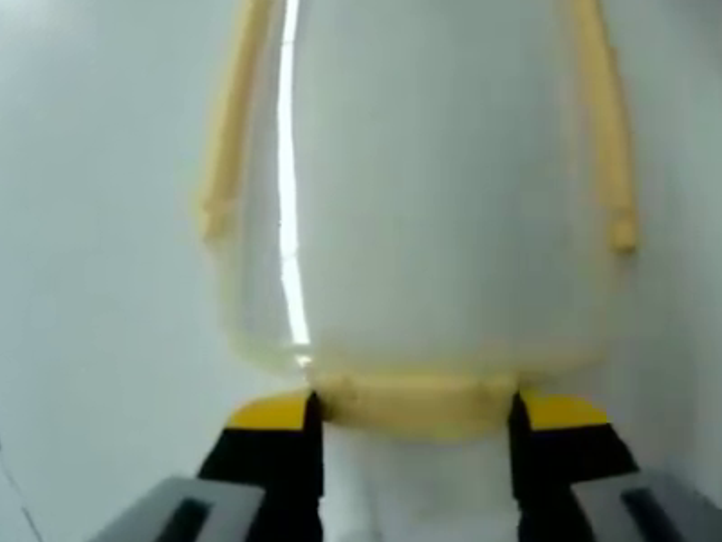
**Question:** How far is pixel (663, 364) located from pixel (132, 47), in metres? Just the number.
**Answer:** 0.275

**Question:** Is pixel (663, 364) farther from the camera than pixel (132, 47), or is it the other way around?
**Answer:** pixel (132, 47)

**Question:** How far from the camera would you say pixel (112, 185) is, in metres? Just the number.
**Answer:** 0.141

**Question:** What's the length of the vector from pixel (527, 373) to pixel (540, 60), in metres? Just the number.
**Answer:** 0.112

